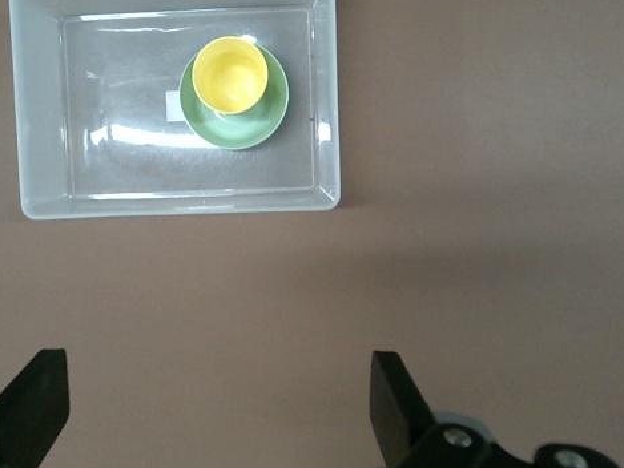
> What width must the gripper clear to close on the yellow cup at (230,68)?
2.8 inches
